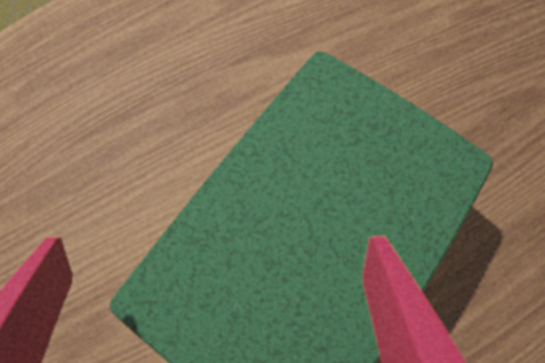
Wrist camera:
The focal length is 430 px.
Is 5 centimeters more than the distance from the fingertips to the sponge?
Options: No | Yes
Yes
